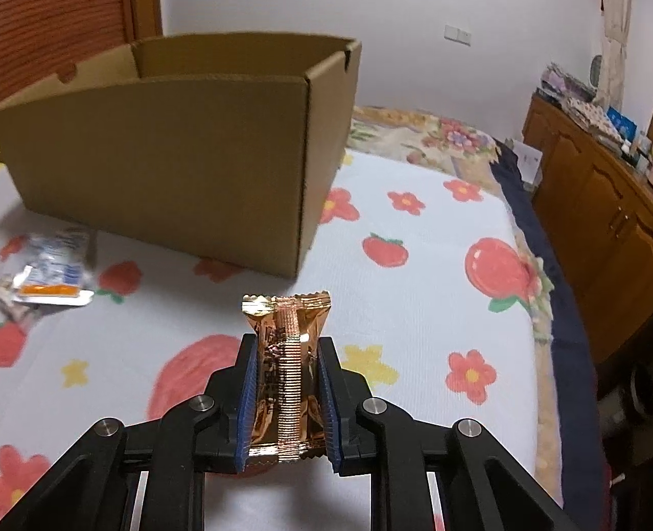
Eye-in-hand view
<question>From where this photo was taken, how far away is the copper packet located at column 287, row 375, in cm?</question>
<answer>It's about 10.4 cm away.</answer>
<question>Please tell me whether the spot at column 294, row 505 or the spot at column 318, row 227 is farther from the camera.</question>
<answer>The spot at column 318, row 227 lies farther out.</answer>
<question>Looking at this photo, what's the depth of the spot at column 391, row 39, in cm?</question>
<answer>Its depth is about 151.7 cm.</answer>
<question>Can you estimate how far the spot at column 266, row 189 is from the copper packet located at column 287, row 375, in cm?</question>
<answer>I'd say 8.9 cm.</answer>
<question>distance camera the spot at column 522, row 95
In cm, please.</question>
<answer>About 155.1 cm from the camera.</answer>
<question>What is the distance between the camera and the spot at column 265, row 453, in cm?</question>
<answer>9.3 cm, roughly.</answer>
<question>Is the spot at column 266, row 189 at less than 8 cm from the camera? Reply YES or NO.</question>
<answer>NO.</answer>
